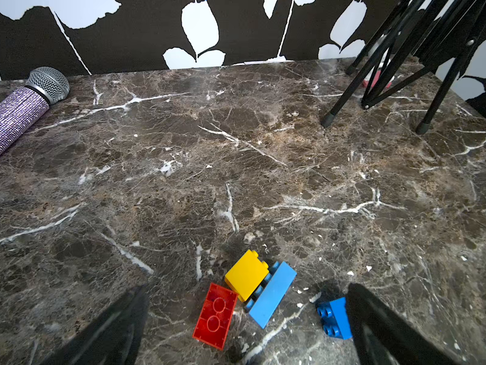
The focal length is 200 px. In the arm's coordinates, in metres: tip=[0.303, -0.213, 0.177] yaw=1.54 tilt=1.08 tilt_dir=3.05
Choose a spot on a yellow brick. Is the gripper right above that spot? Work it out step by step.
Yellow brick: at (243, 278)
Where the gripper would land: (226, 312)
Gap right in the image ≈ 0.016 m
Gap up in the image ≈ 0.029 m
Image right, in the arm's axes = (cos(yaw), sin(yaw)) = (cos(1.54), sin(1.54)) = (0.031, 1.000)
Image up, in the arm's axes = (-sin(yaw), cos(yaw)) = (-1.000, 0.031)
Move = gap right × image right + gap up × image up = 0.016 × (0.031, 1.000) + 0.029 × (-1.000, 0.031) = (-0.029, 0.017) m
Goal = tip + move = (0.303, -0.213) + (-0.029, 0.017) = (0.274, -0.196) m
Length of the move = √((-0.029)² + 0.017²) = 0.034 m
Lined up (within 0.02 m)? 0.034 ≥ 0.02, so no
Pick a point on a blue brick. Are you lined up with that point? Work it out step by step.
Blue brick: at (261, 308)
Where the gripper would land: (226, 312)
Gap right in the image ≈ 0.035 m
Gap up in the image ≈ 0.003 m
Image right, in the arm's axes = (cos(yaw), sin(yaw)) = (cos(1.54), sin(1.54)) = (0.031, 1.000)
Image up, in the arm's axes = (-sin(yaw), cos(yaw)) = (-1.000, 0.031)
Move = gap right × image right + gap up × image up = 0.035 × (0.031, 1.000) + 0.003 × (-1.000, 0.031) = (-0.002, 0.035) m
Goal = tip + move = (0.303, -0.213) + (-0.002, 0.035) = (0.301, -0.178) m
Length of the move = √((-0.002)² + 0.035²) = 0.035 m
Lined up (within 0.02 m)? 0.035 ≥ 0.02, so no
